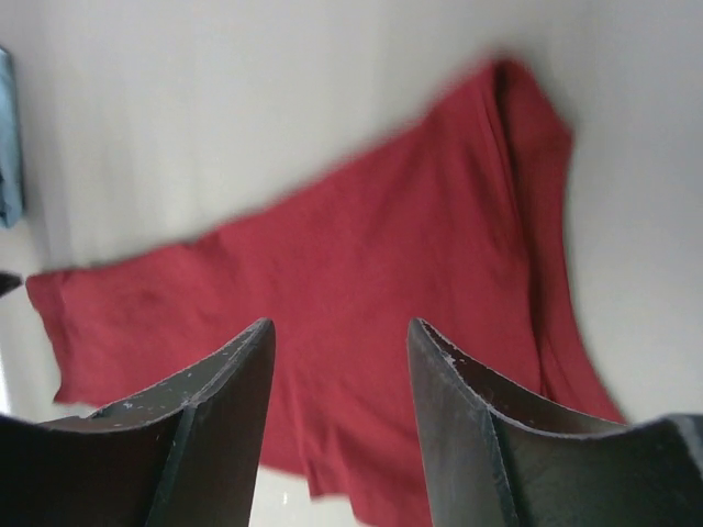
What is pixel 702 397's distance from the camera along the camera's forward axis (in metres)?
0.202

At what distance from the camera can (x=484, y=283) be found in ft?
0.804

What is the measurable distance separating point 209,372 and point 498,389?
62mm

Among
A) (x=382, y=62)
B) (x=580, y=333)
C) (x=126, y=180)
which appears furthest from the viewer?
(x=126, y=180)

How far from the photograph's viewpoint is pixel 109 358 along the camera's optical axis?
469 millimetres

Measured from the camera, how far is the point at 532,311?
234 millimetres

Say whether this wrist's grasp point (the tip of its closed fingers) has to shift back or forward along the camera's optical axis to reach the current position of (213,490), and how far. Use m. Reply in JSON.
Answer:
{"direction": "back", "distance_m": 0.068}

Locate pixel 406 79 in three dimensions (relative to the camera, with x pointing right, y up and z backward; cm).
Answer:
(3.2, 10.9, -24.8)

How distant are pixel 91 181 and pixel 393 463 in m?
0.397

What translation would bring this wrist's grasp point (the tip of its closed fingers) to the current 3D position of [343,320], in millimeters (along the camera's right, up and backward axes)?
(-2, -17, -152)

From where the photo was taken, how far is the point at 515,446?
2.21 inches

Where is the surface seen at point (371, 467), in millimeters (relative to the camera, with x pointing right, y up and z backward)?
(15, -144, -309)

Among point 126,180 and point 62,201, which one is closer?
point 126,180

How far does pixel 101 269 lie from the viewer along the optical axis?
0.456m

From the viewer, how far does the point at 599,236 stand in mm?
213

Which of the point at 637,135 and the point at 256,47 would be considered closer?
the point at 637,135

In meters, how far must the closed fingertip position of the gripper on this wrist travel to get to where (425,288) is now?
0.126

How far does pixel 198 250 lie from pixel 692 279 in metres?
0.335

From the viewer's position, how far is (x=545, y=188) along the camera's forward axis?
0.220 m

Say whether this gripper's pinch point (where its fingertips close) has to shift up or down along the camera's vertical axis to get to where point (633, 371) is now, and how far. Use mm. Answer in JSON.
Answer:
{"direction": "down", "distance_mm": 33}

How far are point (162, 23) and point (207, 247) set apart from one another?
18.4 cm

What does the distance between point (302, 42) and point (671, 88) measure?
20.7cm

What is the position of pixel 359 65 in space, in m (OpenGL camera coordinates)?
(0.005, 0.124, -0.262)

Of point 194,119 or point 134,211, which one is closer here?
point 194,119

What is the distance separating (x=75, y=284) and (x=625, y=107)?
20.53 inches

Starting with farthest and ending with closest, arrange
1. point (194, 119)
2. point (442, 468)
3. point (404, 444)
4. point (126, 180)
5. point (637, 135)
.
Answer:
point (126, 180), point (194, 119), point (404, 444), point (637, 135), point (442, 468)

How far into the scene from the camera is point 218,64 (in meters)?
0.320
